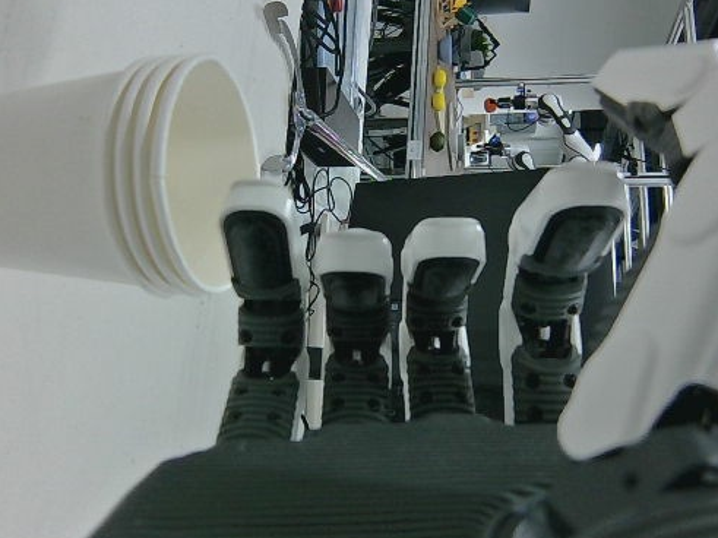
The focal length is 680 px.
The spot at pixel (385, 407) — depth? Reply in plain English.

It's 0.183 metres away.

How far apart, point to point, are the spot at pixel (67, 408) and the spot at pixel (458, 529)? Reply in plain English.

Somewhere around 0.332 metres.

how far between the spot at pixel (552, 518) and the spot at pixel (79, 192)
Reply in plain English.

~0.173 metres

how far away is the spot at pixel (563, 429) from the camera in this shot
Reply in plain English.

It's about 0.078 metres away.

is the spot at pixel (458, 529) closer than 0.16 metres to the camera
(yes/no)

yes

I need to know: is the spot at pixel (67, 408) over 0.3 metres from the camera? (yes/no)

yes

